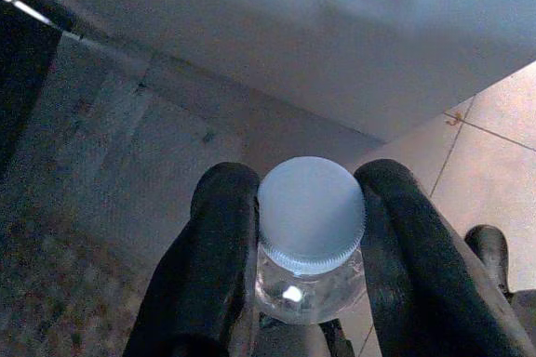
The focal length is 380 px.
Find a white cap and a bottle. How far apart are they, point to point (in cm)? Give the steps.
White cap: at (311, 200), depth ≈ 8.9 cm
Bottle: at (311, 279), depth ≈ 10.0 cm
Gap in the image plane ≈ 2.2 cm
Depth gap = 10.0 − 8.9 = 1.1 cm
Distance = √(gap in the image plane² + depth gap²) = √(2.2² + 1.1²) = 2.5 cm
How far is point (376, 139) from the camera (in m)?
0.67
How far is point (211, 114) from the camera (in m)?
0.71
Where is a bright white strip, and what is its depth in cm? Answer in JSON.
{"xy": [20, 5], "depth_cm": 64.4}
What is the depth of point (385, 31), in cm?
24.7
